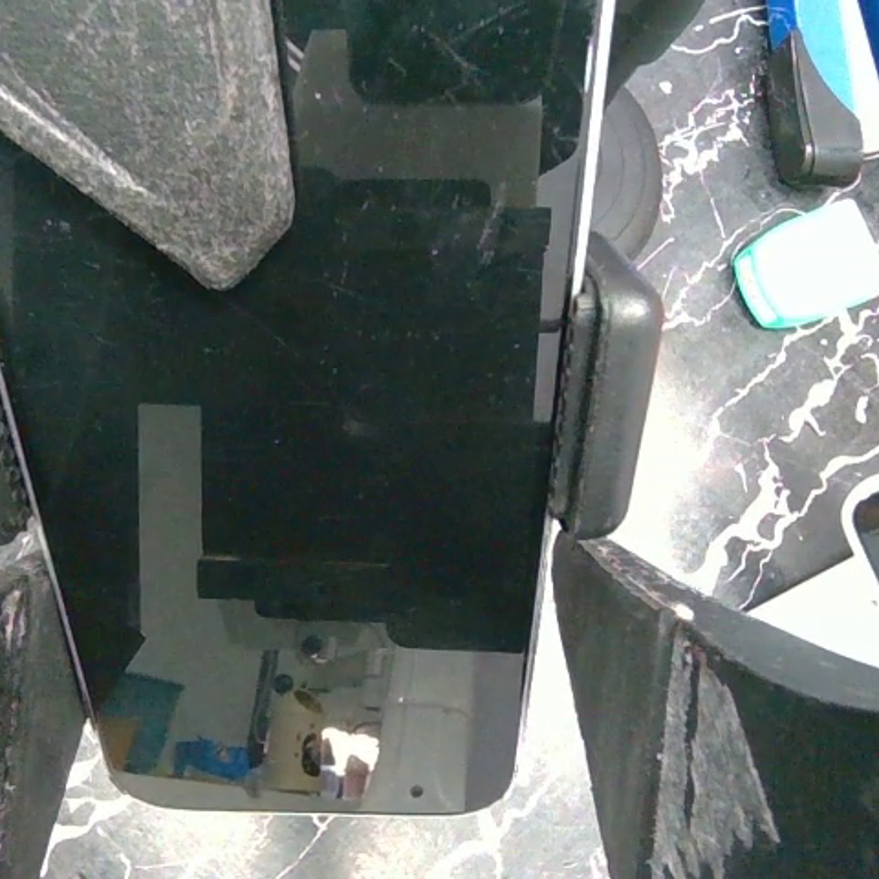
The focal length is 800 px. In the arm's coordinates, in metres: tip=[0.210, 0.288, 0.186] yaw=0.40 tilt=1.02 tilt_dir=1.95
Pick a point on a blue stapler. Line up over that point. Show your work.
Blue stapler: pixel (861, 96)
Going straight down, the gripper lands at: (333, 541)
Error right in the image ≈ 0.222 m
Error up in the image ≈ 0.188 m
Image right, in the arm's axes = (cos(yaw), sin(yaw)) = (cos(0.40), sin(0.40)) = (0.921, 0.389)
Image up, in the arm's axes = (-sin(yaw), cos(yaw)) = (-0.389, 0.921)
Move = error right · image right + error up · image up = 0.222 · (0.921, 0.389) + 0.188 · (-0.389, 0.921) = (0.131, 0.260) m
Target = tip + move = (0.210, 0.288) + (0.131, 0.260) = (0.341, 0.548) m
Length of the move = √(0.131² + 0.260²) = 0.291 m
Lined up before the move (within 0.02 m)? 0.291 ≥ 0.02, so no
